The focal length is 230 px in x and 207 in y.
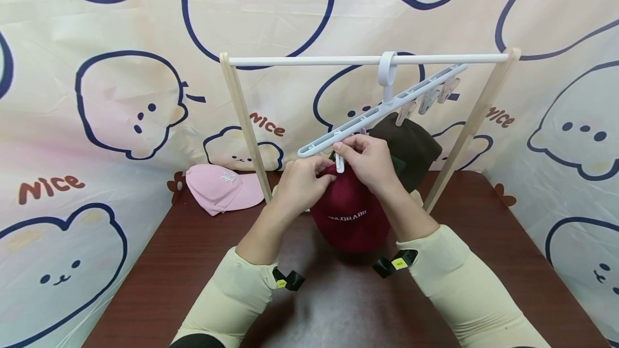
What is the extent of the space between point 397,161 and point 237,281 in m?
0.392

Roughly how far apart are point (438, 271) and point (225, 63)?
45.4cm

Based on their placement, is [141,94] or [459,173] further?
[459,173]

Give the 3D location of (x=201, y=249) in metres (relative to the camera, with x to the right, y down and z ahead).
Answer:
(-0.285, 0.208, 0.580)

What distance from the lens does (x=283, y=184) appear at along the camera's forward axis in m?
0.348

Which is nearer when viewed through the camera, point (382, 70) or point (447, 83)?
point (382, 70)

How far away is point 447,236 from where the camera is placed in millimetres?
313

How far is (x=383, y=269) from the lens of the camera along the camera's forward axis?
13.65 inches

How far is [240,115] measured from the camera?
41.6 centimetres

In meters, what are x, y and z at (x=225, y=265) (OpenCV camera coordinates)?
(-0.130, 0.146, 0.335)

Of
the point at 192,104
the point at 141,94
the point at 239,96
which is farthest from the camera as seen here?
the point at 192,104

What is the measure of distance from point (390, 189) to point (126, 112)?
1.838ft

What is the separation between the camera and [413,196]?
0.678 m

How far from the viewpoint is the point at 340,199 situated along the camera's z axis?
415mm

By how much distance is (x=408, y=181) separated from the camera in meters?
0.529

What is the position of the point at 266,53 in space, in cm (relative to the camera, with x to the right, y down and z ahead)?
(-10.0, -28.0, 47.8)

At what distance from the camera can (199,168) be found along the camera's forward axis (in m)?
0.650

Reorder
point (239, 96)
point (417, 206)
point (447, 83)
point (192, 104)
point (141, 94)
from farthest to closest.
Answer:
point (192, 104)
point (141, 94)
point (447, 83)
point (239, 96)
point (417, 206)

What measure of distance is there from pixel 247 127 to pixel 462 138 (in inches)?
16.11

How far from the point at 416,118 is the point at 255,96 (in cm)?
40.7

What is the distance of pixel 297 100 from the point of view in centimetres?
54.5

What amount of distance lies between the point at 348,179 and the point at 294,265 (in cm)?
29.2

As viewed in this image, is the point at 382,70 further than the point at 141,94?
No
